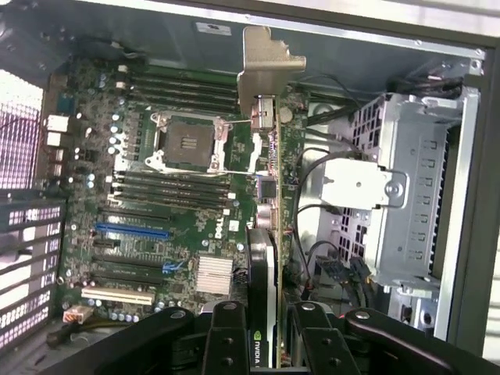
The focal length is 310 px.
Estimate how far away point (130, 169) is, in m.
0.382
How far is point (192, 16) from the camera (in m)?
0.241
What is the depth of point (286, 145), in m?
0.389
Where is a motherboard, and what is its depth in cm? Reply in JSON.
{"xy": [173, 175], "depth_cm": 38.3}
